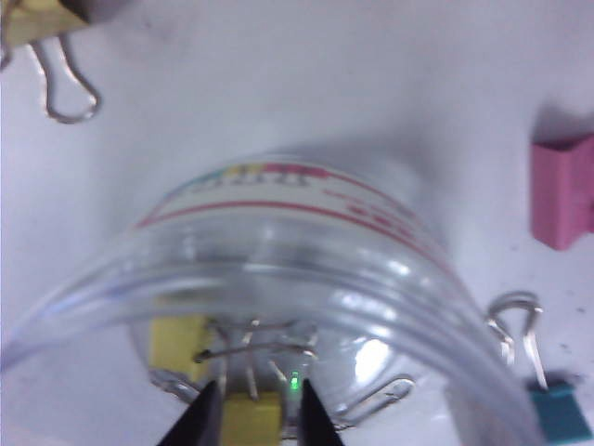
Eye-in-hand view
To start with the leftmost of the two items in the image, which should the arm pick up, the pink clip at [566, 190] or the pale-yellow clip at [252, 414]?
The pale-yellow clip

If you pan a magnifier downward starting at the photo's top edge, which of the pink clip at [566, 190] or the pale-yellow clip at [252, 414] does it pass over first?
The pink clip

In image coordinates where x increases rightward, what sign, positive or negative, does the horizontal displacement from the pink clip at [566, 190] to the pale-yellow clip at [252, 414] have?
Negative

